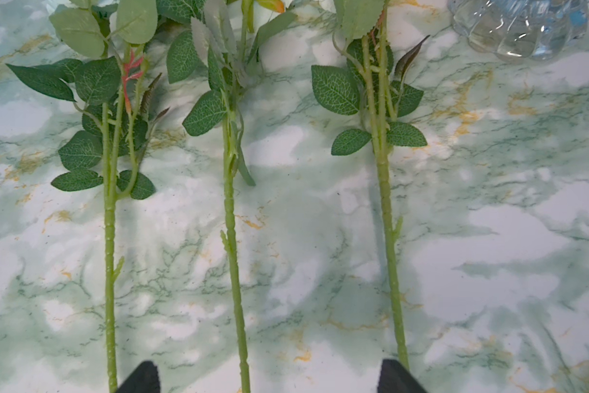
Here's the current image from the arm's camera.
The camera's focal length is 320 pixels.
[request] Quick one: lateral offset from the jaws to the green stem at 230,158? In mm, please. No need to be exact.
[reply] Something like 20 millimetres to the left.
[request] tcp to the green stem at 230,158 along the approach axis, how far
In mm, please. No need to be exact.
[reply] The green stem at 230,158 is 130 millimetres ahead.
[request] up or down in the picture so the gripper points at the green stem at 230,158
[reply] Move up in the image.
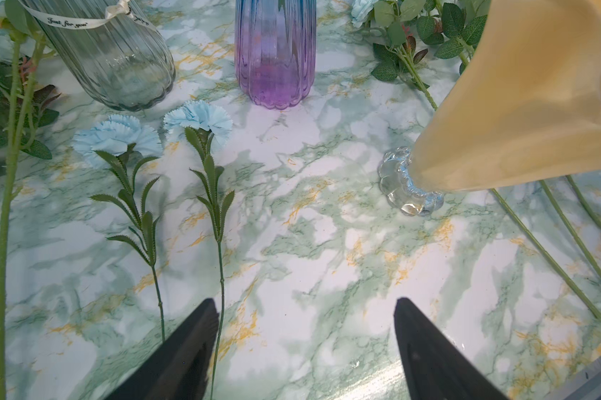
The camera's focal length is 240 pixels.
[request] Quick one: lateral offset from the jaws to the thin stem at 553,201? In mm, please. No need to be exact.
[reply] Something like 341 millimetres to the right.
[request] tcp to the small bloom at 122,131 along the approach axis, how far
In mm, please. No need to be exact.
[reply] The small bloom at 122,131 is 174 millimetres ahead.
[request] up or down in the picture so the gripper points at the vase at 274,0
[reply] Move up in the image.
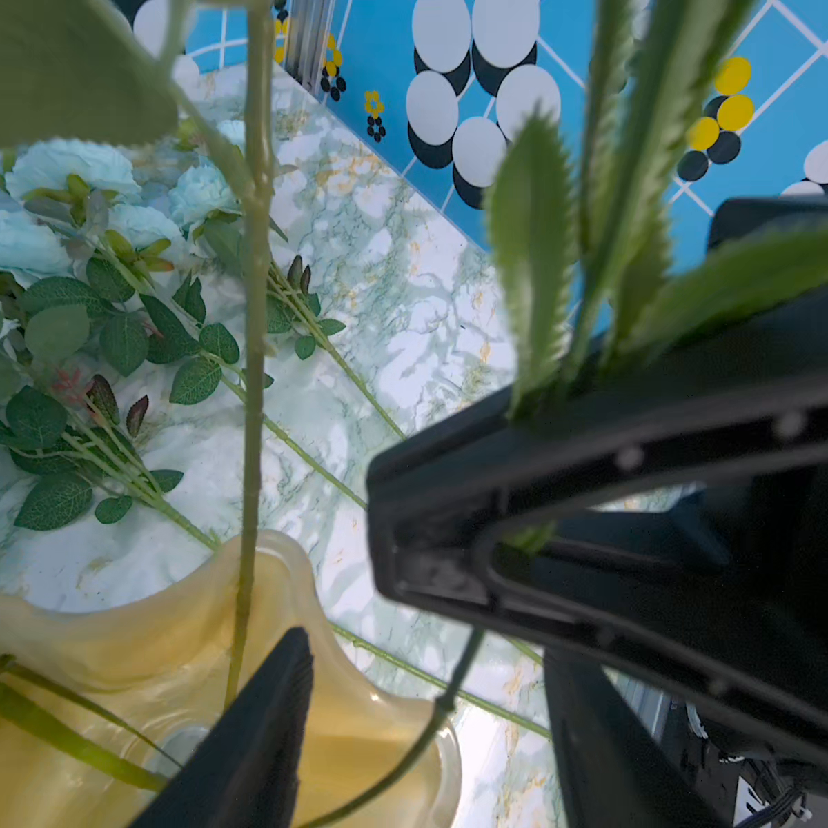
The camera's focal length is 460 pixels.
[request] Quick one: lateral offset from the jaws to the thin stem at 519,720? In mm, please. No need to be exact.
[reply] Something like 77 millimetres to the right.
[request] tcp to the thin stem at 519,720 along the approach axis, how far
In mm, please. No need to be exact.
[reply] The thin stem at 519,720 is 148 millimetres ahead.
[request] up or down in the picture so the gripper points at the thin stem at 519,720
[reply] Move down in the image.
